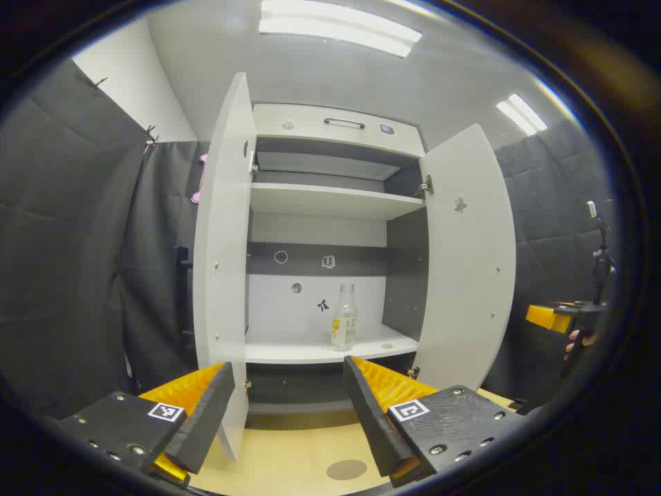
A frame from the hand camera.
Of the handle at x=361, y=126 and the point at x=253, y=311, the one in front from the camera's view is the handle at x=361, y=126.
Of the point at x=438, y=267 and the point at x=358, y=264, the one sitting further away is the point at x=358, y=264.
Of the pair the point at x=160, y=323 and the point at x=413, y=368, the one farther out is the point at x=160, y=323.
